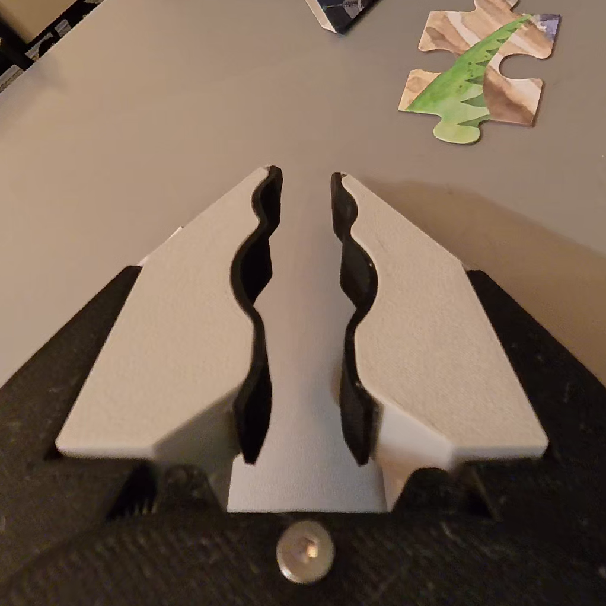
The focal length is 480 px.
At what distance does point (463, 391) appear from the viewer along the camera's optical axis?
0.074 m

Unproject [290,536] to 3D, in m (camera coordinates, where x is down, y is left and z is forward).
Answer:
(0.024, 0.001, 0.057)

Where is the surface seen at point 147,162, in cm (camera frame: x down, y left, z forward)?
(-6.4, 7.0, 20.8)

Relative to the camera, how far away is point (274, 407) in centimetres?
16.5

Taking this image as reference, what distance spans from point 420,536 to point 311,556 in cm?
1.2

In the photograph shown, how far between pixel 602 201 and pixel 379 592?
13.3 centimetres

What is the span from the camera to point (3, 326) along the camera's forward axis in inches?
8.53

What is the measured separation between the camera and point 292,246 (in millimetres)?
173

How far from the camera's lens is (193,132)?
20.2 centimetres

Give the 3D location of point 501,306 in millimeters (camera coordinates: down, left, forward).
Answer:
(0, -36, 88)

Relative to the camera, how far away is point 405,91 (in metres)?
0.168

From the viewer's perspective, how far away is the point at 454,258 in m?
0.098

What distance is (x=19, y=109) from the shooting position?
248 mm

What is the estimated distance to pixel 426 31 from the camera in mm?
170
